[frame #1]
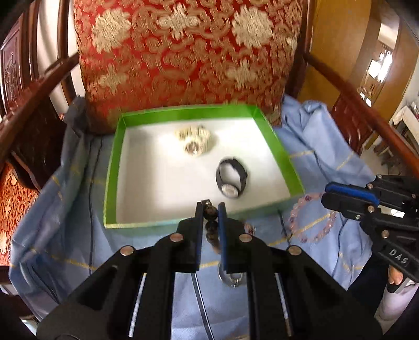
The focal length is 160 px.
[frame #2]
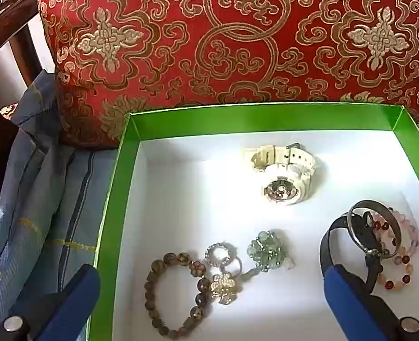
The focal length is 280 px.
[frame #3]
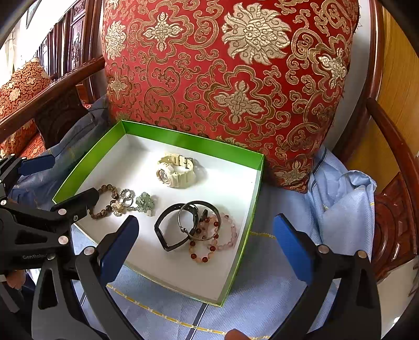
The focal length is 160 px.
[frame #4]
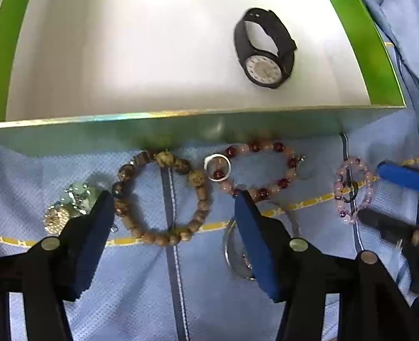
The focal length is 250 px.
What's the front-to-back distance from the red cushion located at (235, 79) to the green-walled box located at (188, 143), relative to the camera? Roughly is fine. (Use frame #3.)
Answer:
Roughly 4 inches.
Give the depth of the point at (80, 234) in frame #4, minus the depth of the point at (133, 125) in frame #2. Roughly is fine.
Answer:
-6 inches.
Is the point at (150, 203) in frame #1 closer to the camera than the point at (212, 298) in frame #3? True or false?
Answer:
False.
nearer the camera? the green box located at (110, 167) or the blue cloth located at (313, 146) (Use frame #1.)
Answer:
The green box.
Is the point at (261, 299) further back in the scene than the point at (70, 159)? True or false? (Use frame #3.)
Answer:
False.
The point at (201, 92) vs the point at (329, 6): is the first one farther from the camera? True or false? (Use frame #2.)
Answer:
True.
